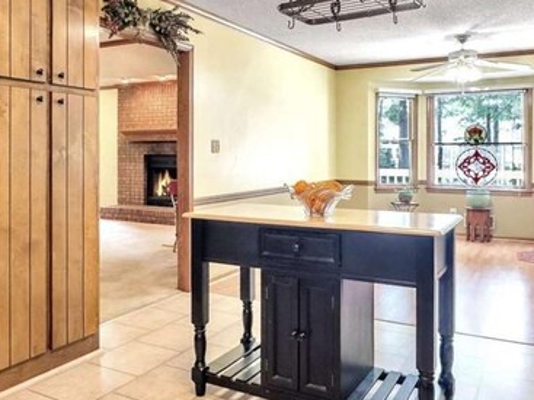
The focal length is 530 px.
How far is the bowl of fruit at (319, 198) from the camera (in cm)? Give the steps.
Edge pixels: (285, 187), (352, 186)
True size ≈ 32.2 cm
Size in the image = √((352 - 285)² + (187 - 186)²) = 67 px
Depth = focal length · true size / size in the image = 530 · 32.2 / 67 = 254.7 cm
